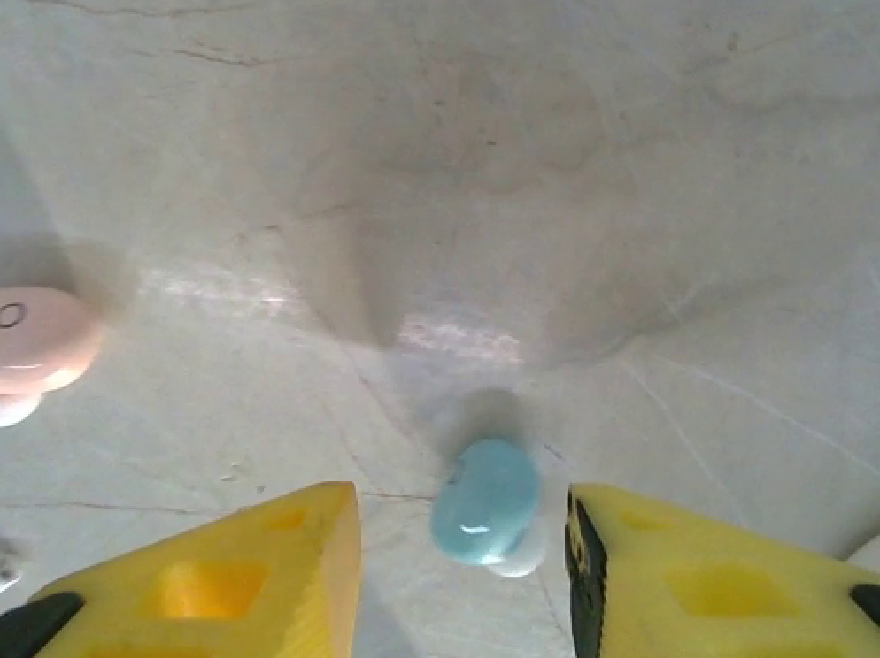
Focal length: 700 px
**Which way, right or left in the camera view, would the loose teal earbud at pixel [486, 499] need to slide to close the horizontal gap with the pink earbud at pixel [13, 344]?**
left

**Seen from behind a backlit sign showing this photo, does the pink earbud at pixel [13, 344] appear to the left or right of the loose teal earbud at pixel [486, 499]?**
right

